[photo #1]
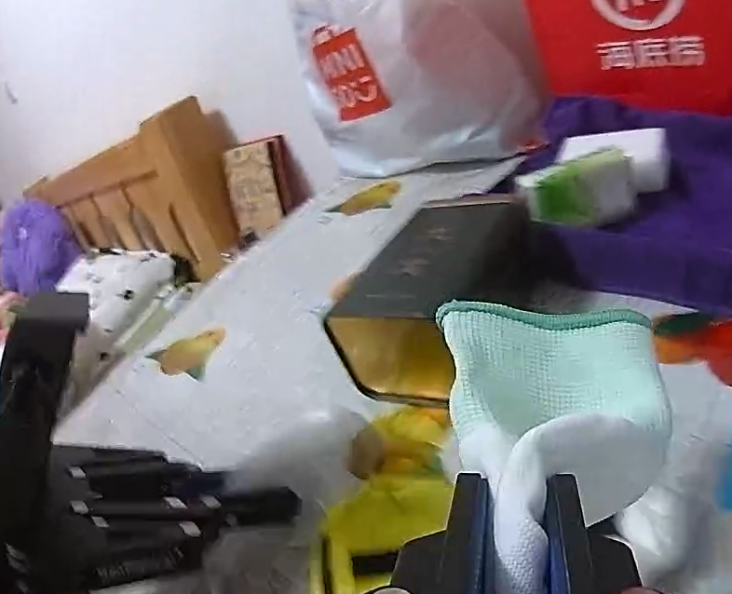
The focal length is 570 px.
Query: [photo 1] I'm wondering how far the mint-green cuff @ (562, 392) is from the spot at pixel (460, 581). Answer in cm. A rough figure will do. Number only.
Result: 8
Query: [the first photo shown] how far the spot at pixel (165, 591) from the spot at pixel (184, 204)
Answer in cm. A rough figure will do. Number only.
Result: 93
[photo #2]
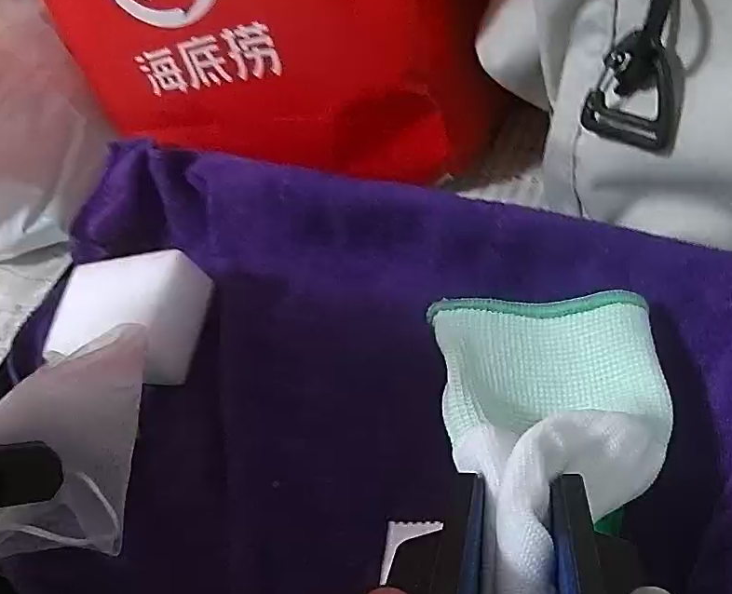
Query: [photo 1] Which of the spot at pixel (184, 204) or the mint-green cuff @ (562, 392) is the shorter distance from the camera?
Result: mint-green cuff @ (562, 392)
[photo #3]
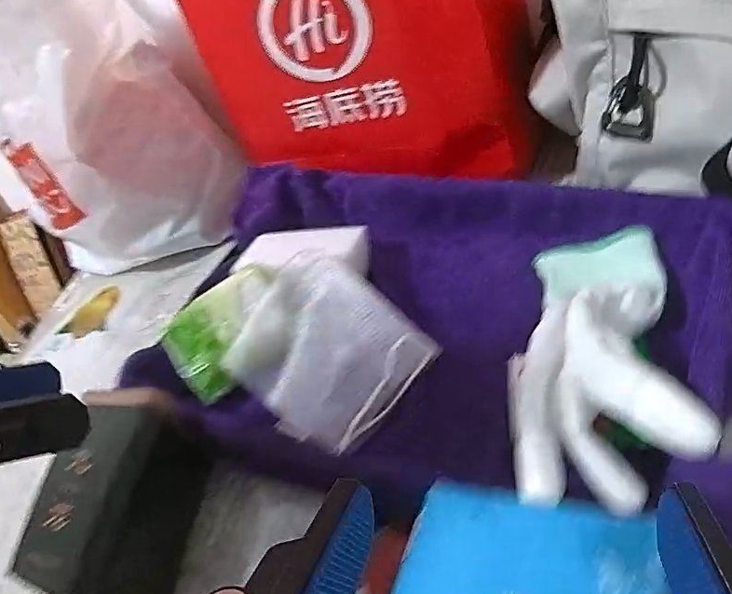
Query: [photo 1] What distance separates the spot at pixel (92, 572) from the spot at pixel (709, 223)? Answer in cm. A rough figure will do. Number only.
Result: 40
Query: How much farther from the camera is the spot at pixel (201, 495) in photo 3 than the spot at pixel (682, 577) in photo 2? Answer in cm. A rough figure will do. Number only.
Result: 18
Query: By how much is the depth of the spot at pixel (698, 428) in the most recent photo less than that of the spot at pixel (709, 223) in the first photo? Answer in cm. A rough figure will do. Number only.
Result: 15
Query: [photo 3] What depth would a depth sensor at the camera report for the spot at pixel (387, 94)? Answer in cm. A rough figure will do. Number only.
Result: 38
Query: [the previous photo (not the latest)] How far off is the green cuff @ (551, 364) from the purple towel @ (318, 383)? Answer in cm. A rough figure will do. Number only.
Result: 10
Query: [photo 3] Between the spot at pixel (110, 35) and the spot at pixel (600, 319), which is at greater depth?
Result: spot at pixel (110, 35)
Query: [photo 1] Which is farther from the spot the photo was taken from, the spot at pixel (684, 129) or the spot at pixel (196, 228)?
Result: spot at pixel (196, 228)
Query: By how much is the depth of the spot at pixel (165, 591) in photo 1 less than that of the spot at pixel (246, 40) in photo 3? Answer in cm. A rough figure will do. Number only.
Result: 12
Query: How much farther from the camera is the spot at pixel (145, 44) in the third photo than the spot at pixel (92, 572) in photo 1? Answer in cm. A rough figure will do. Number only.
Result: 30
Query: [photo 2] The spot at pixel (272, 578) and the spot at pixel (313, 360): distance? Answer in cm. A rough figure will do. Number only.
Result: 9
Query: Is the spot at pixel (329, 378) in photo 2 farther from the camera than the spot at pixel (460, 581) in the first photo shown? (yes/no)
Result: Yes
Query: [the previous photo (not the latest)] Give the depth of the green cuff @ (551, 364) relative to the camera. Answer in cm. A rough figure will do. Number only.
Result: 16
